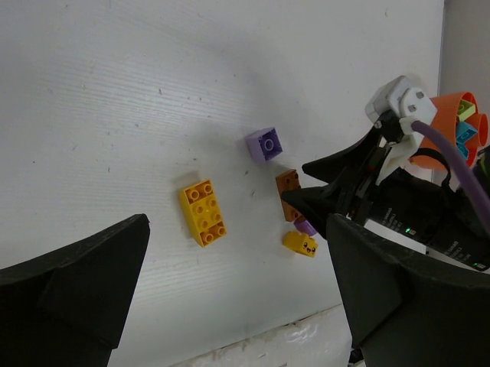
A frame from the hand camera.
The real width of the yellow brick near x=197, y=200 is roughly 1.4 inches.
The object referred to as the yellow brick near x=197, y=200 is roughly 2.4 inches long.
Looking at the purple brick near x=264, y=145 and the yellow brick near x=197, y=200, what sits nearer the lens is the yellow brick.
